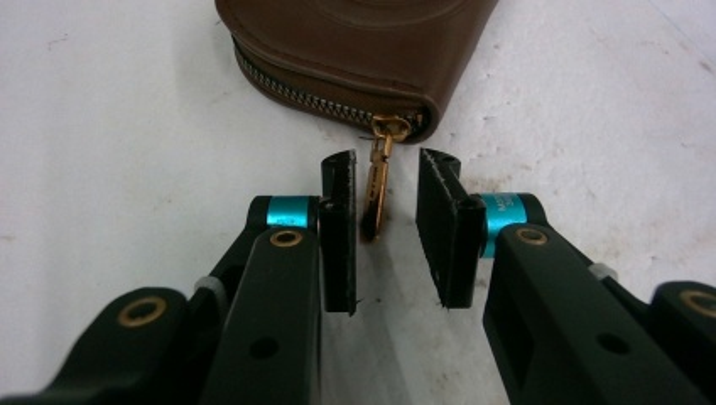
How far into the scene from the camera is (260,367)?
44 millimetres

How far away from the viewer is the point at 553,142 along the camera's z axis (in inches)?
4.90

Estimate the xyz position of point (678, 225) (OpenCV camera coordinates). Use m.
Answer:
(0.100, 0.007, 0.113)

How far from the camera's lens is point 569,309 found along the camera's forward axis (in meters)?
0.053

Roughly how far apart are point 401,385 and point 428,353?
0.034 feet

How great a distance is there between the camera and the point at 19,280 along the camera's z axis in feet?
0.319

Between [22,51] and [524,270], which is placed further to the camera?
[22,51]

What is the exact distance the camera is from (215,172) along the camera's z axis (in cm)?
11.3

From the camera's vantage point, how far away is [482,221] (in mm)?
75

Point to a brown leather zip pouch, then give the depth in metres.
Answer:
(363, 41), 0.105 metres

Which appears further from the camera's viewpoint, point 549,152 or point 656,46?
point 656,46

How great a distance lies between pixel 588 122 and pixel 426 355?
0.327 feet

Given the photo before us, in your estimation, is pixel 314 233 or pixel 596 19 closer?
pixel 314 233

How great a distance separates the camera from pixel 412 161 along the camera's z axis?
119 millimetres

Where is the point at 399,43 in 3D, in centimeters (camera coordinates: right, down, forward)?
(1.2, -4.6, 10.6)

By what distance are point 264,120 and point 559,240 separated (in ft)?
0.309

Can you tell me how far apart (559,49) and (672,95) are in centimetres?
4.4

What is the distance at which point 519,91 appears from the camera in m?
0.134
